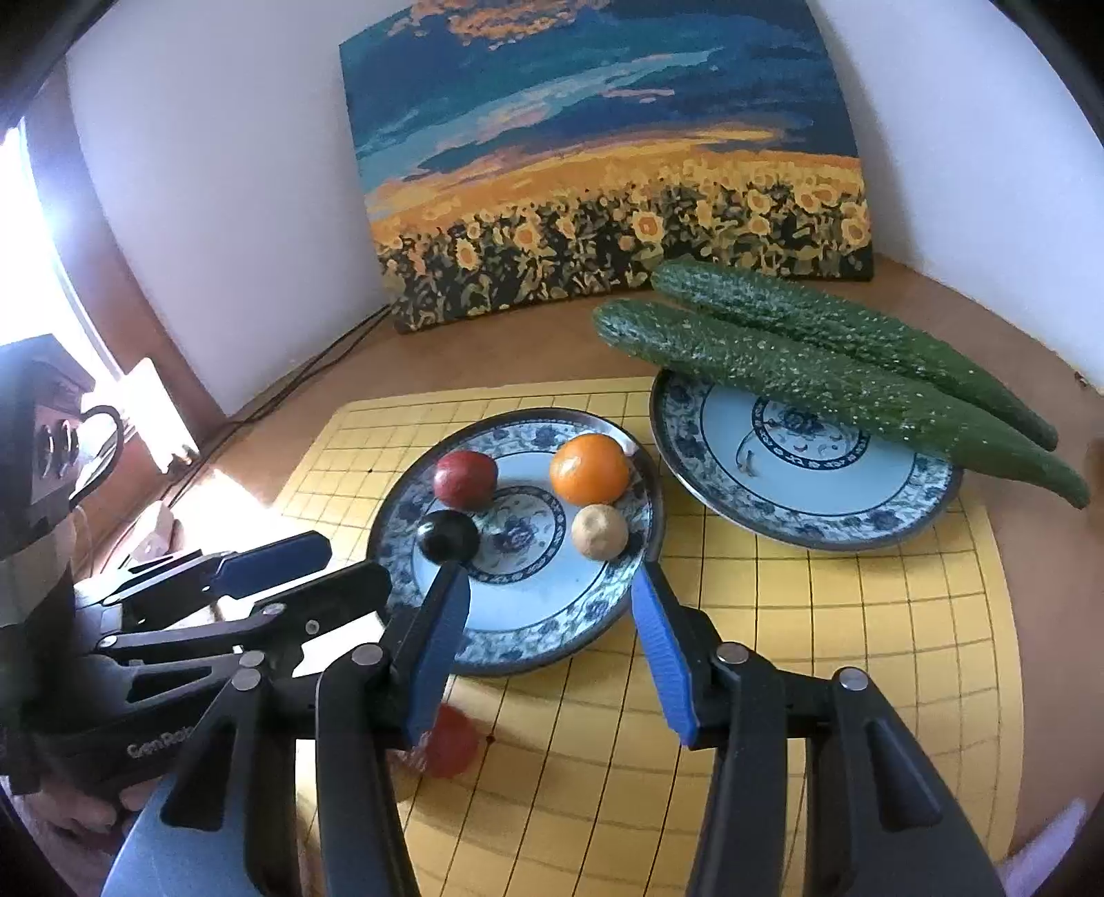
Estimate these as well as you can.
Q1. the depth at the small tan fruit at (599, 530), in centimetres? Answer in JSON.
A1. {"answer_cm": 16.6}

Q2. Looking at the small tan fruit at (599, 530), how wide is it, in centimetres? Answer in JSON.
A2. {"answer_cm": 2.4}

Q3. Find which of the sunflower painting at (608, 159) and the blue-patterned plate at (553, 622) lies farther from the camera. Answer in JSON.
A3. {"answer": "sunflower painting"}

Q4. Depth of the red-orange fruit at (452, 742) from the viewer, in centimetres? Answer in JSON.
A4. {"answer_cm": 12.0}

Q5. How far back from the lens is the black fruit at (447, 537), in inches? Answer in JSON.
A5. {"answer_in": 7.3}

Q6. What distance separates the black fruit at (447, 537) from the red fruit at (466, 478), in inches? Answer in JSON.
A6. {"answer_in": 1.2}

